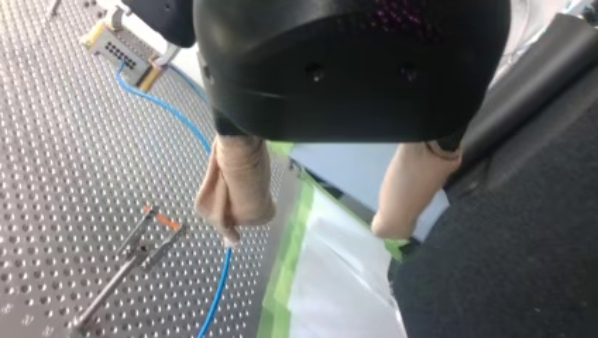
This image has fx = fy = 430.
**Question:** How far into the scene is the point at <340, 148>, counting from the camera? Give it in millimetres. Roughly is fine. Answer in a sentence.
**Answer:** By my estimate, the point at <340, 148> is 1185 millimeters from the camera.

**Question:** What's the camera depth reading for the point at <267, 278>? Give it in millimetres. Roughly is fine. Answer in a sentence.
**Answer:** The distance from the camera to the point at <267, 278> comes out to 660 millimeters.

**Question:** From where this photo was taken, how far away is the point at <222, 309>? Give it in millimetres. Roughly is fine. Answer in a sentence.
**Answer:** The point at <222, 309> is at a depth of 553 millimeters.

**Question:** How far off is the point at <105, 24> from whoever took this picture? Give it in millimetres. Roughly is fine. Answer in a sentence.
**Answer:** Seen from the camera, the point at <105, 24> lies at a depth of 351 millimeters.

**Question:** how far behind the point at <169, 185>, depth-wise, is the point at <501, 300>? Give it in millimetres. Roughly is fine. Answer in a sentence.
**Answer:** Along the optical axis, the point at <501, 300> is offset behind the point at <169, 185> by 119 millimeters.

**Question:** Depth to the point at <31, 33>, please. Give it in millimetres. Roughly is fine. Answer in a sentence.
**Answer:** The distance between the lens and the point at <31, 33> is 677 millimeters.

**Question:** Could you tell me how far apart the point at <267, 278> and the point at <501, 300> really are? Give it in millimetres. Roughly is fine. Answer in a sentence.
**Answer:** Taking depth into account, the point at <267, 278> and the point at <501, 300> are 432 millimeters apart.

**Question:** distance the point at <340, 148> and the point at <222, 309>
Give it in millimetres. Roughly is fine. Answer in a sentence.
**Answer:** In the real scene, the point at <340, 148> and the point at <222, 309> are separated by 713 millimeters, point to point.

